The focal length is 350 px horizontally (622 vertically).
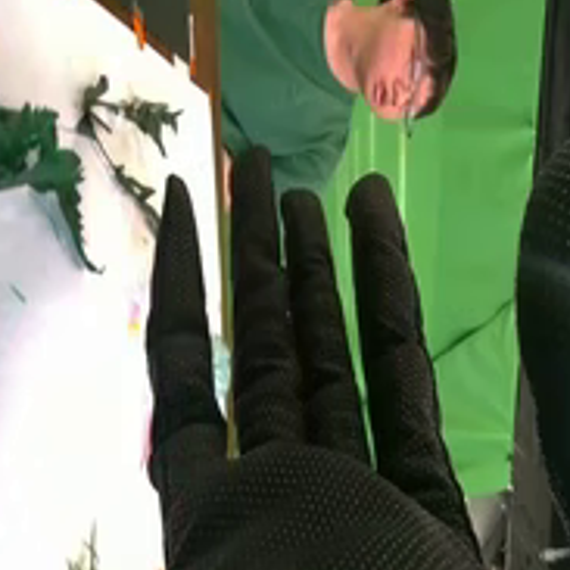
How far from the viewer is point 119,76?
0.239 meters

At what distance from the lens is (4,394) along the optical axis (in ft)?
0.477

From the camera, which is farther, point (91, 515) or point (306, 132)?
point (306, 132)

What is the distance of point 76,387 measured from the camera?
0.189 metres

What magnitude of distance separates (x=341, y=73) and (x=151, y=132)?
1.915 ft

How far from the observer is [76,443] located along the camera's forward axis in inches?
7.42

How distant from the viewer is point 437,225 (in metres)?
1.349

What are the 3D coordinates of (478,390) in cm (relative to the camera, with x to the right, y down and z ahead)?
(78.7, 24.3, 138.9)

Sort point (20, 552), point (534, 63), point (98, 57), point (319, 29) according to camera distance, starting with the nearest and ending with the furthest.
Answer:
point (20, 552), point (98, 57), point (319, 29), point (534, 63)

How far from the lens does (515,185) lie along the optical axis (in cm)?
134.2

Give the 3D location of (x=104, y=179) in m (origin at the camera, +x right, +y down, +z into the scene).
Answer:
(-0.110, -0.036, 0.220)

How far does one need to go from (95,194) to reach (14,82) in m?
0.058

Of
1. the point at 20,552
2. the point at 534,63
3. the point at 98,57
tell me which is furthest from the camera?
the point at 534,63

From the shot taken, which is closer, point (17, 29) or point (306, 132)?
point (17, 29)

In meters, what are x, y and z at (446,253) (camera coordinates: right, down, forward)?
(0.638, -0.069, 1.356)

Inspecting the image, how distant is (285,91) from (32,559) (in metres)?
0.723

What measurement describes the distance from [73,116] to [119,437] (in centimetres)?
11.3

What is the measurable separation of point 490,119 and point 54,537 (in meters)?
1.521

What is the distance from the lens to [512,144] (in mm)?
1332

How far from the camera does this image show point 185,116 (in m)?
0.369

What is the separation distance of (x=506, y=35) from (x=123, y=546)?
5.018 feet

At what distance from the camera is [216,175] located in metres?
0.500

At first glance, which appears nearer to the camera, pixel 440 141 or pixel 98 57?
pixel 98 57
